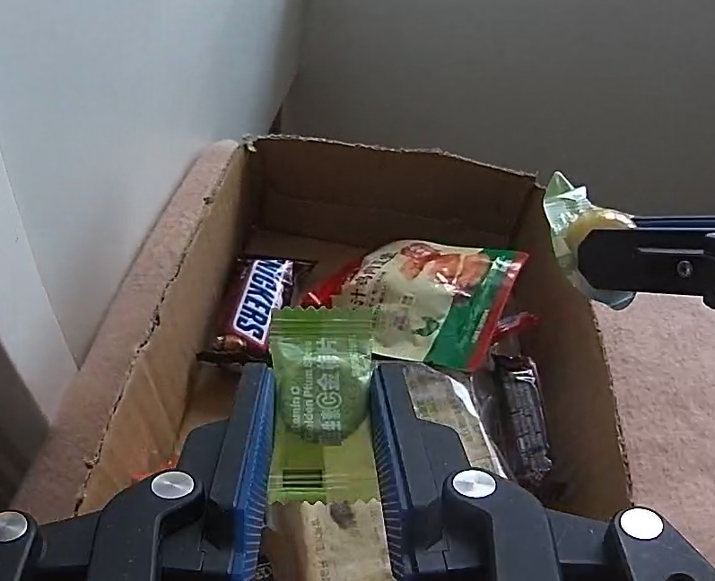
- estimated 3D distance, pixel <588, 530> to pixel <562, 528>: 0.4 centimeters
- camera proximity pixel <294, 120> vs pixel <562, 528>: Pixel <562, 528>
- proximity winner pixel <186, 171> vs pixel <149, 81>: Pixel <149, 81>
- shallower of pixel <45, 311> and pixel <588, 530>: Pixel <588, 530>
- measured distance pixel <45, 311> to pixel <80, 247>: 4.4 centimeters
